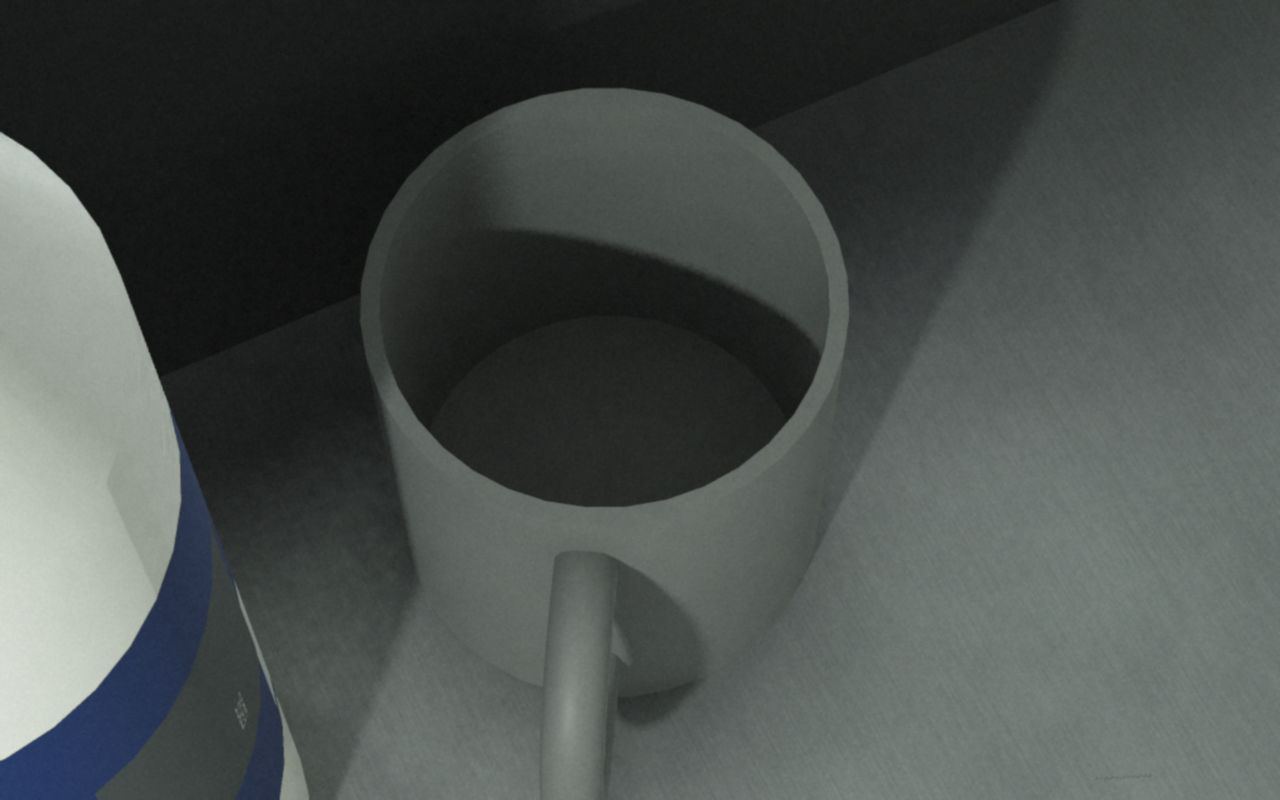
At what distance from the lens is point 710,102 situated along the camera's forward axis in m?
0.525

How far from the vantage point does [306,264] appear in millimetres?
508

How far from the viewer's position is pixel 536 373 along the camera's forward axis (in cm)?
51.6

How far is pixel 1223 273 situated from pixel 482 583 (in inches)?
6.37

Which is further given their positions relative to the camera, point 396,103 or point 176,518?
point 396,103

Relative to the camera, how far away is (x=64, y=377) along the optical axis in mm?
302

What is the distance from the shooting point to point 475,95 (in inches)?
19.04

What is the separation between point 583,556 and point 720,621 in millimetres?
51

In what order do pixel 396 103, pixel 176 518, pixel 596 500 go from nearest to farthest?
1. pixel 176 518
2. pixel 396 103
3. pixel 596 500

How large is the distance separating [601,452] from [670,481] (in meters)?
0.014

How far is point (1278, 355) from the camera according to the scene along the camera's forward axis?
0.522 metres

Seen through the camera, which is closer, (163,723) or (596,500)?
(163,723)

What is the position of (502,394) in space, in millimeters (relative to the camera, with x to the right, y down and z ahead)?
(-25, -1, 514)

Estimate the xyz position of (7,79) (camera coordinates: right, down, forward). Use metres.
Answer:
(-0.094, -0.048, 0.418)

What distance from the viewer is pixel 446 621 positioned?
49.7cm

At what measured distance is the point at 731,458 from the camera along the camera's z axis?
1.669 feet

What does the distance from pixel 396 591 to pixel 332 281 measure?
0.196 ft

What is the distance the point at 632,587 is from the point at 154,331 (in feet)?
0.370

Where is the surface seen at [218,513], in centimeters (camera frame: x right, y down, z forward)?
(-7.6, 2.1, 50.8)

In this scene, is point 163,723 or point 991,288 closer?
point 163,723

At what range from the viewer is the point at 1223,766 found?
489 mm

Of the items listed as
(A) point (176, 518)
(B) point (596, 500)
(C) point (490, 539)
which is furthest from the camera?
(B) point (596, 500)

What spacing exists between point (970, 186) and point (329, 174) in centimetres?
12.8
